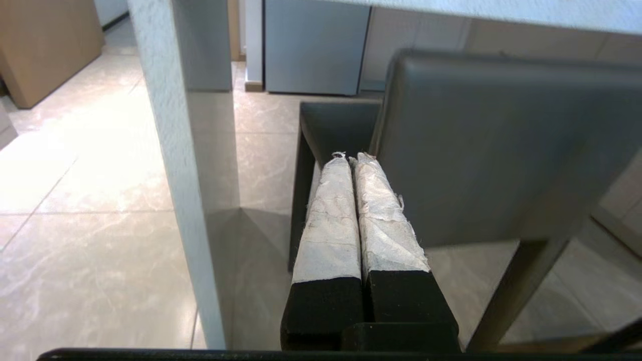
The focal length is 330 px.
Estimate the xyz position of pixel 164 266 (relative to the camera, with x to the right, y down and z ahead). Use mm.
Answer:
(-500, 259, 1021)

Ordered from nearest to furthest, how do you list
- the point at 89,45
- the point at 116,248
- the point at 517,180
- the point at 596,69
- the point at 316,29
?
the point at 596,69 → the point at 517,180 → the point at 116,248 → the point at 316,29 → the point at 89,45

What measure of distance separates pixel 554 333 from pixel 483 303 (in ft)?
0.69

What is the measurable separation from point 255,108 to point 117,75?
1011 mm

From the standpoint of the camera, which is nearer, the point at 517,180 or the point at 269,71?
the point at 517,180

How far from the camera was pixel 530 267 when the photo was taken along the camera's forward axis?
0.57 metres

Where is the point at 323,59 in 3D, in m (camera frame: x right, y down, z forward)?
(0.005, -0.795, 2.048)

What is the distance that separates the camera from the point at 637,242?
1.25m

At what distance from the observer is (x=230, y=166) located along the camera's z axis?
89.4cm

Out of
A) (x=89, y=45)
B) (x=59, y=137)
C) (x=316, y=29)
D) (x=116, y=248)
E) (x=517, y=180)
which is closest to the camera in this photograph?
(x=517, y=180)

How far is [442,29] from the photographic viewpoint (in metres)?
2.14

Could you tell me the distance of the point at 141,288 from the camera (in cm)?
95.2

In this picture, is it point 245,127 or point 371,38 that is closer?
point 245,127

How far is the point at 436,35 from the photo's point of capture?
216.1cm

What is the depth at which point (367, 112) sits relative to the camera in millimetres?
713

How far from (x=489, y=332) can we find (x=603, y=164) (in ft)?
1.47

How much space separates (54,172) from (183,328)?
965mm

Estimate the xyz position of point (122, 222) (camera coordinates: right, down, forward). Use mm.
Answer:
(-714, 134, 1148)

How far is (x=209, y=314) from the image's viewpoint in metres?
0.65

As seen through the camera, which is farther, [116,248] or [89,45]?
[89,45]

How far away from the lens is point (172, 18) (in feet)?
1.05

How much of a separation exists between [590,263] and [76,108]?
8.309ft

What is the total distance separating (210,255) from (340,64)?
1.82 meters
